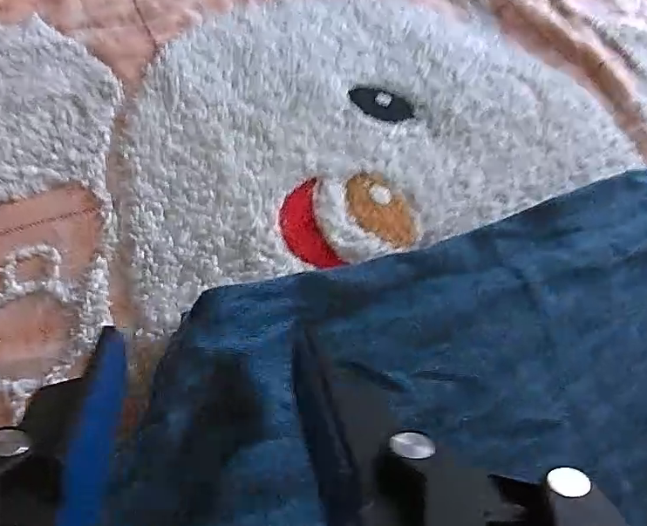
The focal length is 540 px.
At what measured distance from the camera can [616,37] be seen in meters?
0.309

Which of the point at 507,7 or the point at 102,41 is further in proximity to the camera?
the point at 507,7

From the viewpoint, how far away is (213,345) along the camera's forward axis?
127 millimetres

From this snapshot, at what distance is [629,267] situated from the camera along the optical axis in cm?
18.2

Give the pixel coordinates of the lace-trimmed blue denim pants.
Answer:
(513, 357)

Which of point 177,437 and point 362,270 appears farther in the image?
point 362,270

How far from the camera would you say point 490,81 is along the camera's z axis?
0.256 metres

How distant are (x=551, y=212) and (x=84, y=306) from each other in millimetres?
161

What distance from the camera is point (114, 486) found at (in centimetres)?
10.7

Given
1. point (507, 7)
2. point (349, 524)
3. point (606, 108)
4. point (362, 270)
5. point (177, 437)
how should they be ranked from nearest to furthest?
1. point (349, 524)
2. point (177, 437)
3. point (362, 270)
4. point (606, 108)
5. point (507, 7)

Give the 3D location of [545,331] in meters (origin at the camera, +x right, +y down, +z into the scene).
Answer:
(0.071, 0.022, 0.159)

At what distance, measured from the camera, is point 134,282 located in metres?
0.155

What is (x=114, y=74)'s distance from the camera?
202 mm

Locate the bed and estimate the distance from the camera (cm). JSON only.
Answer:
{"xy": [33, 95], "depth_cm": 18.6}

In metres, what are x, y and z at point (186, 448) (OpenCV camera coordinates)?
(-0.030, 0.043, 0.116)

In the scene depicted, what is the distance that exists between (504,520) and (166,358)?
0.284ft

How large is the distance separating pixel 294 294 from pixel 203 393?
0.119 feet

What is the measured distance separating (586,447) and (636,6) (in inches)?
15.68

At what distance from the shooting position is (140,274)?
156 mm
